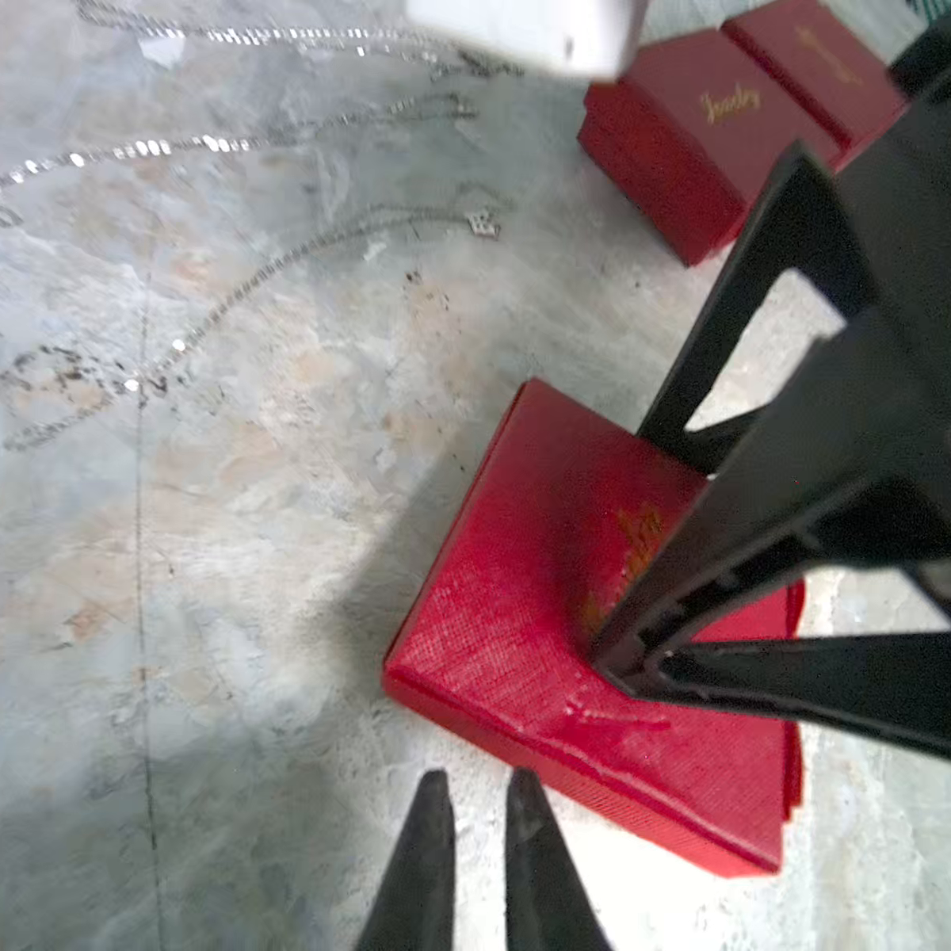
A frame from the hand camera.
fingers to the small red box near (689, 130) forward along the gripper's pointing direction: 0.18 meters.
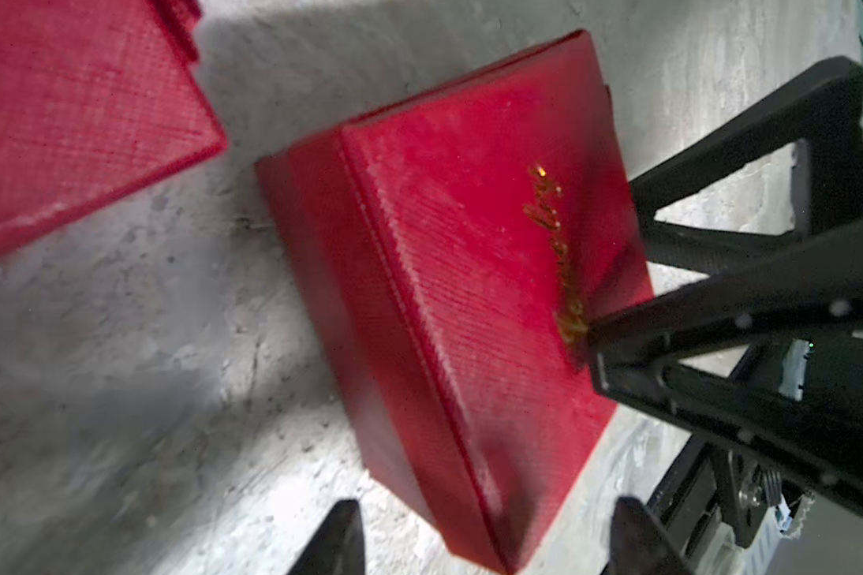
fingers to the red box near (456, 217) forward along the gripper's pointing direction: 0.03 meters.
